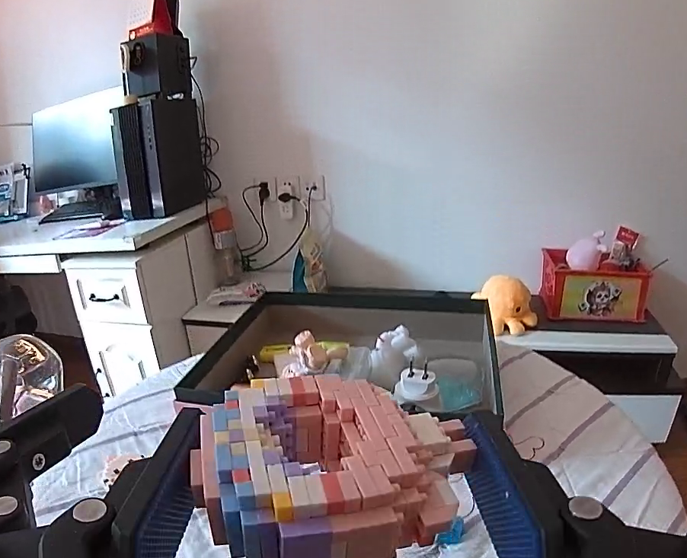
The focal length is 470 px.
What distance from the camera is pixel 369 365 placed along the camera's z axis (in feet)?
1.360

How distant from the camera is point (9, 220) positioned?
70.91 inches

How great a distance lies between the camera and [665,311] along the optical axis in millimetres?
1402

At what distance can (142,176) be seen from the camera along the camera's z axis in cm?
131.8

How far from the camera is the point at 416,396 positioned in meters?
0.376

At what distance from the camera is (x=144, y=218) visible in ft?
4.475

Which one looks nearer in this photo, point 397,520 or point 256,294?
point 397,520

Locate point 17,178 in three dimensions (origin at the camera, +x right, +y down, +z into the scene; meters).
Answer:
(-1.548, -0.501, 1.818)

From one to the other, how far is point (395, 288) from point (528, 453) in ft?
4.120

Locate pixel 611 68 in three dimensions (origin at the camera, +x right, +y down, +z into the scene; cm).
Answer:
(85.5, -68.2, 121.6)

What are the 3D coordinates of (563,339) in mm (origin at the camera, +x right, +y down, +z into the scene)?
(606, 162, 1187)

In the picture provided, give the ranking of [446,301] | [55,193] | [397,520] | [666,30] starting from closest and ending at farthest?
[397,520] → [446,301] → [666,30] → [55,193]

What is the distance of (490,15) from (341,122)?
0.608 m

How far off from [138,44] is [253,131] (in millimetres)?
503

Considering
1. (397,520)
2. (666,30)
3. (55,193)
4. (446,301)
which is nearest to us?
(397,520)

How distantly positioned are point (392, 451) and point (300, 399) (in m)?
0.028

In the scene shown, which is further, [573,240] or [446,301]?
[573,240]

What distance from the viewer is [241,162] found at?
158.8 centimetres

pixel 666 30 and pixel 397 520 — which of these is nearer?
pixel 397 520

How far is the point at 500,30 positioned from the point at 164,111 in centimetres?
107.2

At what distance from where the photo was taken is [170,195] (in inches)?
54.13

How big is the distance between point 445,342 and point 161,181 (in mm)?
1083

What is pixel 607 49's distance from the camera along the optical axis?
119.9cm
